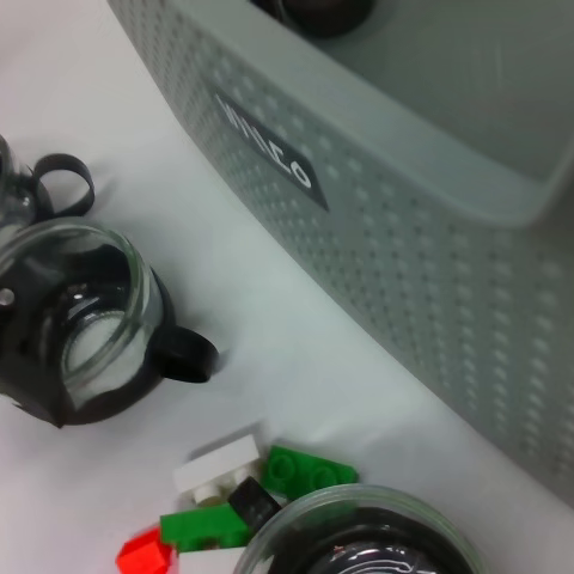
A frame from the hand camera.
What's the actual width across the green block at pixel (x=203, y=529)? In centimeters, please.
1.4 cm
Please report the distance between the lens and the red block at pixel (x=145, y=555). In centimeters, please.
24.9 cm
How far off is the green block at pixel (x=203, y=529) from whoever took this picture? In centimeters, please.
24.8 cm
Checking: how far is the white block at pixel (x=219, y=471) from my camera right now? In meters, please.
0.256 m
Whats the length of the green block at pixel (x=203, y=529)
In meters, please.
0.030 m
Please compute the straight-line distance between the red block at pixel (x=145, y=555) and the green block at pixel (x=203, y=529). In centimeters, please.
2.2 cm
